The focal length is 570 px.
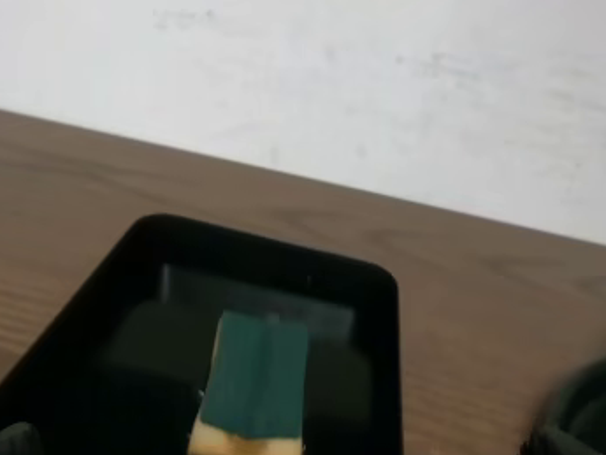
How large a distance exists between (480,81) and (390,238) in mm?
169

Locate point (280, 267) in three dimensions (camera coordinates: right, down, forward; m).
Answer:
(-0.017, 0.029, 0.403)

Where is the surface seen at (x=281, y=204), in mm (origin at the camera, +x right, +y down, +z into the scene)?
(-21, -21, 551)

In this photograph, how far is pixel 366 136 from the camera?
58.2cm

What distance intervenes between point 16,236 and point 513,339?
382 mm

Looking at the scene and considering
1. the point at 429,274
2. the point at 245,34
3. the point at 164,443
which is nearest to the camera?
the point at 164,443

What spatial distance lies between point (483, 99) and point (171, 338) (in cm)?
37.5

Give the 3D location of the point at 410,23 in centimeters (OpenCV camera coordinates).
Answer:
(9.6, -18.4, 52.9)

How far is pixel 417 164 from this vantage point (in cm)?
59.1

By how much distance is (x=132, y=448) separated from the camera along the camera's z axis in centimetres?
27.8

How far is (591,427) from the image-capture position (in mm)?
353

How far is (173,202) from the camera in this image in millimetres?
509

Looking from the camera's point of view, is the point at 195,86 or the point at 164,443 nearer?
the point at 164,443

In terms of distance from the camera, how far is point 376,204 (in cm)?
59.4

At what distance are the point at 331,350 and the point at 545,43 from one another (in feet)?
1.146

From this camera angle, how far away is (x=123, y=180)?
0.531 meters

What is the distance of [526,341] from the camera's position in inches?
17.06

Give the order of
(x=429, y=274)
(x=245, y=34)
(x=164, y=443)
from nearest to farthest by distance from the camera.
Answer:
(x=164, y=443), (x=429, y=274), (x=245, y=34)

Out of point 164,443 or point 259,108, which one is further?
point 259,108

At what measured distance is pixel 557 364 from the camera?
417mm

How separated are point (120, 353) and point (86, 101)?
355 mm

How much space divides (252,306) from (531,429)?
19.7cm
